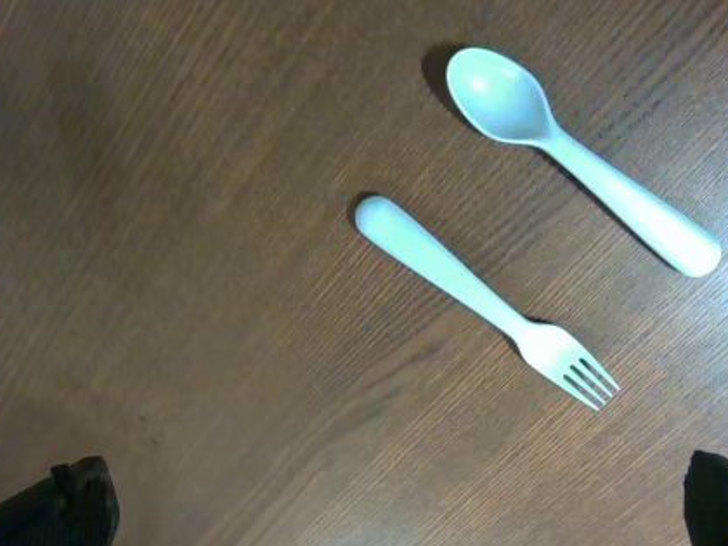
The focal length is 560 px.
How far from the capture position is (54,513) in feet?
0.26

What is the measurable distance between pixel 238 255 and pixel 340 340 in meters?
0.07

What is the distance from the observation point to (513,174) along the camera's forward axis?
273 millimetres

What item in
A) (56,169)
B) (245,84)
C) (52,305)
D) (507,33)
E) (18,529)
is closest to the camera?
(18,529)

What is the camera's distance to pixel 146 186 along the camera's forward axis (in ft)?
0.99

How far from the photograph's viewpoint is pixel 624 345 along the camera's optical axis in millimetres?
287

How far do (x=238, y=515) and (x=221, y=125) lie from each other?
0.23m

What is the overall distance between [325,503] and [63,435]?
16.7 cm

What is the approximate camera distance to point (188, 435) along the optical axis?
337 mm

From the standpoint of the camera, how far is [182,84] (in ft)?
0.93

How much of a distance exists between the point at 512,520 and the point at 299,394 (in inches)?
5.70

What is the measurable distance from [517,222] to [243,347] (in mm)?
163

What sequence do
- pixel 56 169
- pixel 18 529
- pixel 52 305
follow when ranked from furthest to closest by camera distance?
pixel 52 305
pixel 56 169
pixel 18 529

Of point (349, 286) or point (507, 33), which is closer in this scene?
point (507, 33)

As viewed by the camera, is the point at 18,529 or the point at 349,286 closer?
the point at 18,529

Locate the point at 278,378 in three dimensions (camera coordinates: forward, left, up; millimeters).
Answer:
(319, 48, -60)

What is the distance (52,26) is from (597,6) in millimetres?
262

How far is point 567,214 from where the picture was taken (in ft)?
0.90

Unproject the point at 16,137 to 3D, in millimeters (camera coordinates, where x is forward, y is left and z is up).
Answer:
(304, 183, 71)

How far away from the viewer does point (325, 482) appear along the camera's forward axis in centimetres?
33.2

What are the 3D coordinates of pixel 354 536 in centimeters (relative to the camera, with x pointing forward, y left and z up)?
(33.9, 0.5, -16.1)

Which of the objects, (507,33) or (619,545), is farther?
(619,545)

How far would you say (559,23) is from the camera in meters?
0.25
